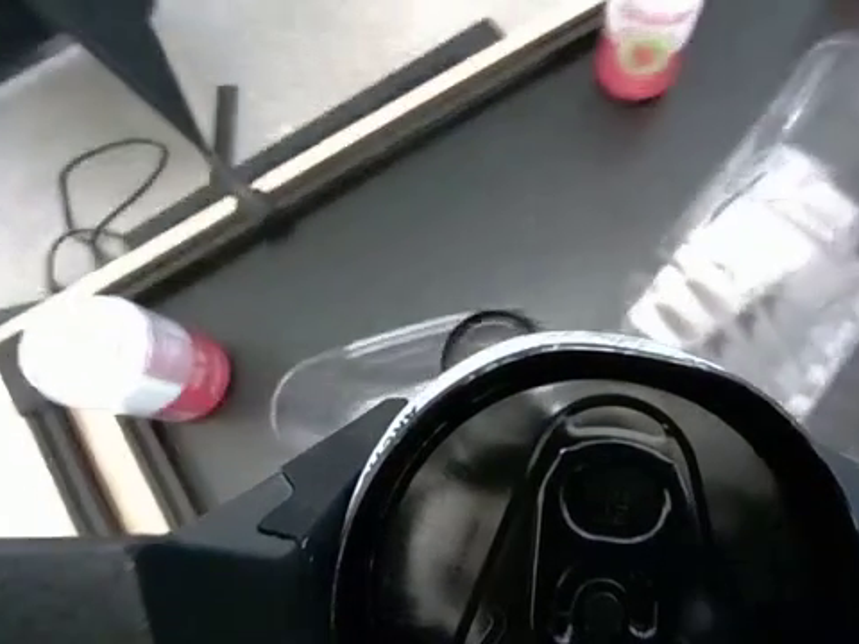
How long is it, the red can at [120, 358]?
(A) 13 cm (B) 28 cm (C) 6 cm
Answer: A
Please tell me the depth of the dark soda can at [595, 483] as seen from the camera.
(A) 11 cm (B) 5 cm (C) 8 cm
Answer: C
